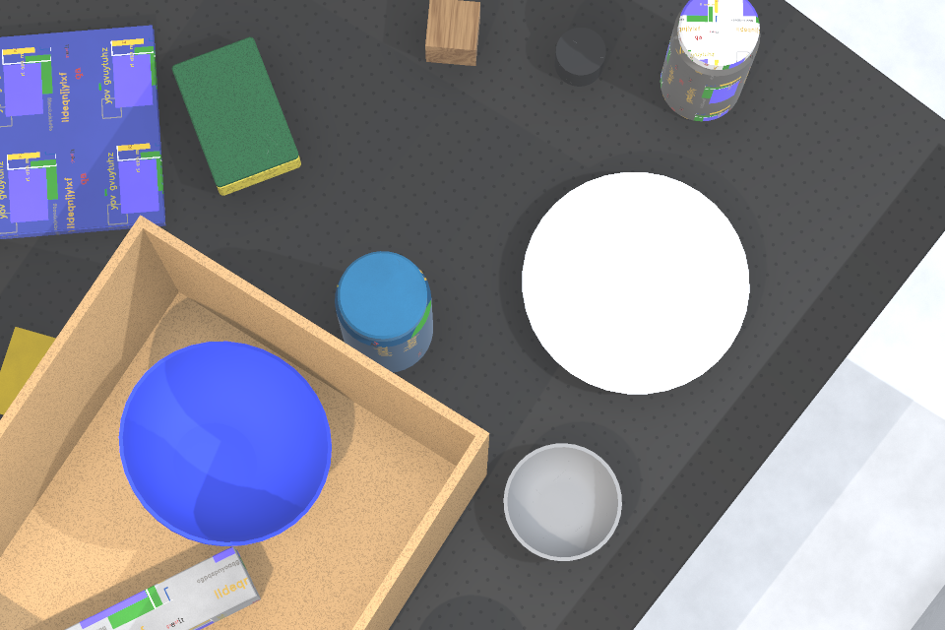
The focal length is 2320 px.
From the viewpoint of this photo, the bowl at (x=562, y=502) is 1.86 meters away.
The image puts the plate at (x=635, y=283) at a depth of 1.90 meters.
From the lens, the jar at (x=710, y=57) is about 1.78 meters away.
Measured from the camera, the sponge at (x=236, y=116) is 1.89 meters away.
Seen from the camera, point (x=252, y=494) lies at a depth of 1.85 meters.
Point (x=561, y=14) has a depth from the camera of 1.95 meters.
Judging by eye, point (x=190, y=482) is 1.84 meters from the camera.
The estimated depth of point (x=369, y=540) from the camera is 1.85 meters.
